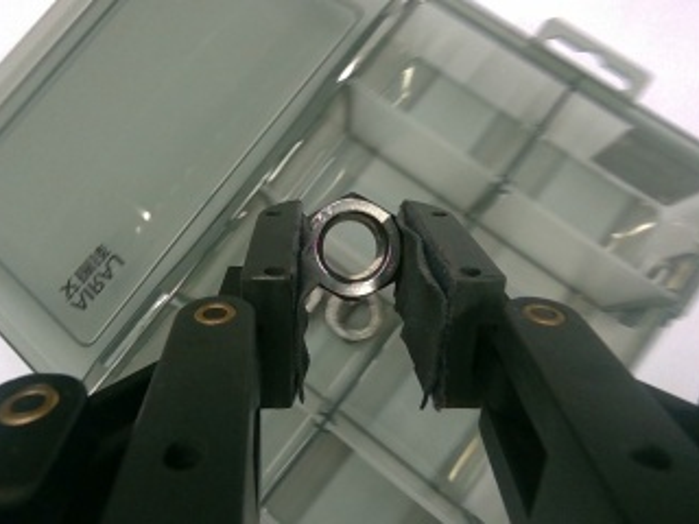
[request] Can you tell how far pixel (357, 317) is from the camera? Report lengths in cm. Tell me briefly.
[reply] About 18.4 centimetres.
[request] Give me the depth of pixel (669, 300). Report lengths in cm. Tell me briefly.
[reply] Close to 15.3 centimetres.
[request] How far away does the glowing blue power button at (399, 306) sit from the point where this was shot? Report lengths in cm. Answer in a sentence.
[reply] I can't see the glowing blue power button here.
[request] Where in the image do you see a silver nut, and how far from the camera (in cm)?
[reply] (357, 243), 19.5 centimetres
